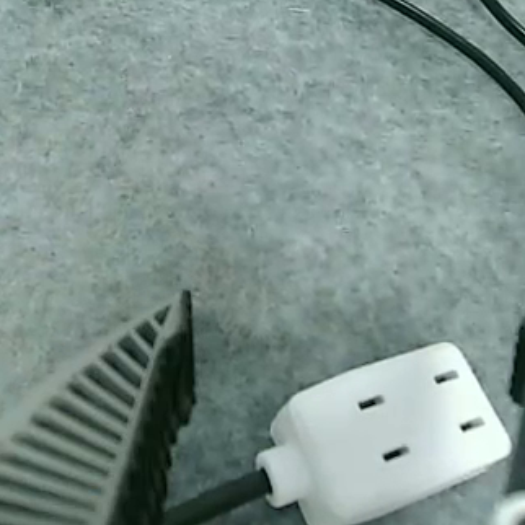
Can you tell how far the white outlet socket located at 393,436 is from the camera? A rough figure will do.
7 inches
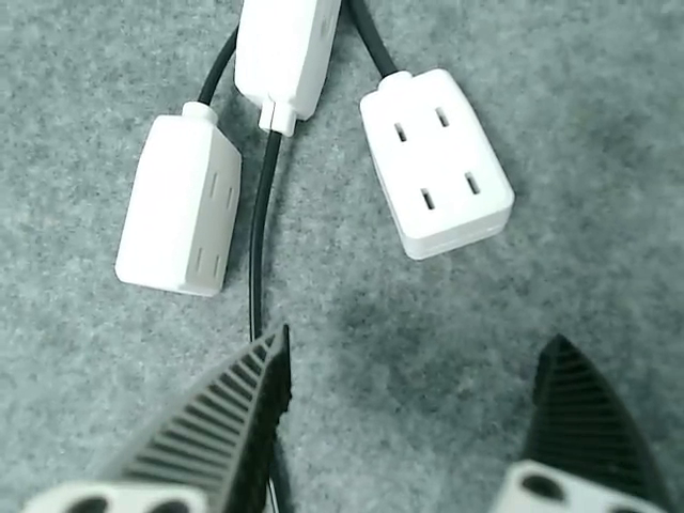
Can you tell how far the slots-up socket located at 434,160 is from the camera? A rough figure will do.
5 inches
